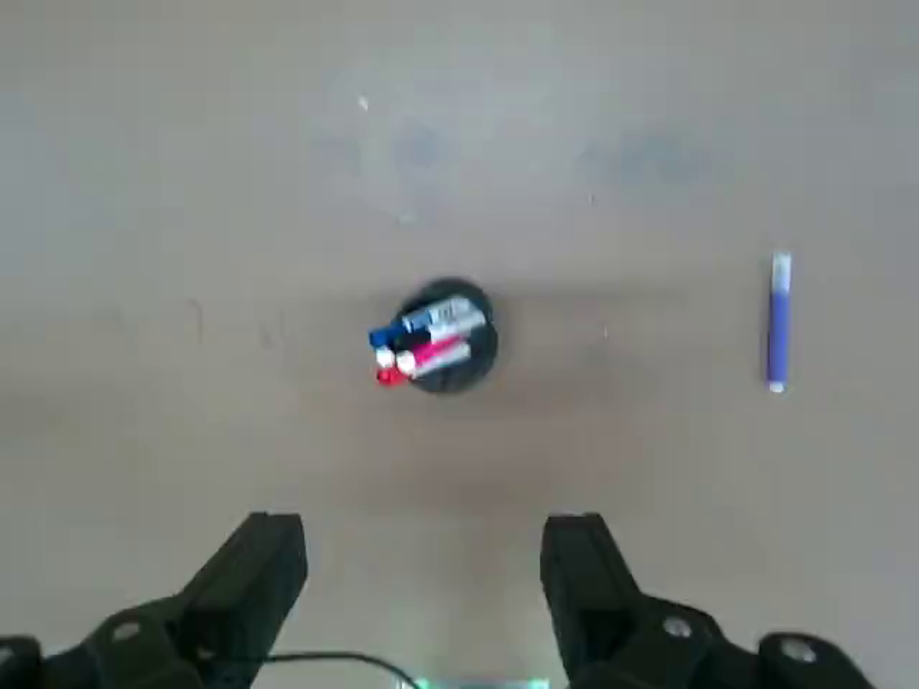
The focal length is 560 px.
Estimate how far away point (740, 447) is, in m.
0.573
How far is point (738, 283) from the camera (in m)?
0.530
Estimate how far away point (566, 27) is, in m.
0.481
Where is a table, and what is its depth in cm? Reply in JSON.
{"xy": [174, 185], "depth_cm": 53.1}
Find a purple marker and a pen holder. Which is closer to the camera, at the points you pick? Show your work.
Purple marker: at (778, 322), depth ≈ 53.3 cm
Pen holder: at (448, 342), depth ≈ 47.9 cm
Compare the depths: 47.9 < 53.3
Closer: pen holder
